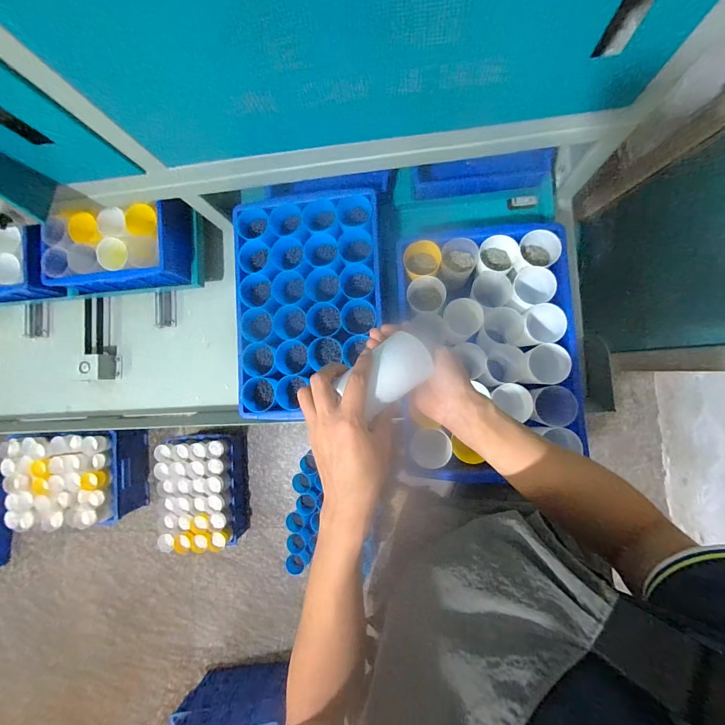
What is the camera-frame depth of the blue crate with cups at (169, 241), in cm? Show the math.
Edge pixels: (42, 256), (195, 241)
Physical span parallel to the image plane ≈ 32.6 cm
Span in the image = √((195 − 42)² + (256 − 241)²) = 154 px
Focal length ≈ 350 px
Distance from the camera = focal length × physical span / span in the image = 350 × 32.6 / 154 = 74.1 cm
